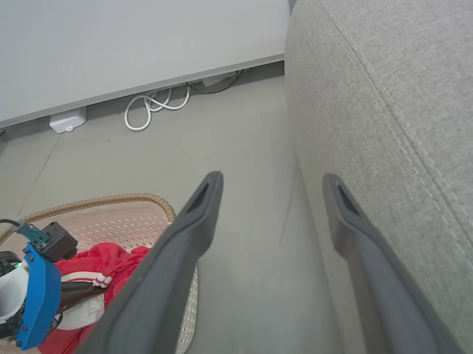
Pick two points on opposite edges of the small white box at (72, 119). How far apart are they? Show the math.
Actual size ≈ 10.2 cm
Endpoints: (50, 126), (86, 116)
Size in the image = √((86 - 50)² + (126 - 116)²) = 37 px
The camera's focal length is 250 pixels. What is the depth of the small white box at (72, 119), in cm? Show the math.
Distance from the camera = focal length × actual size / size in the image = 250 × 10.2 / 37 = 68.9 cm
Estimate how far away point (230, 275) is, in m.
0.43
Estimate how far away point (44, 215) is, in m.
0.36
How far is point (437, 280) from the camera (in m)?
0.10
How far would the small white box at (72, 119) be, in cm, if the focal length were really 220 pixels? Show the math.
Distance from the camera = focal length × actual size / size in the image = 220 × 10.2 / 37 = 60.6 cm
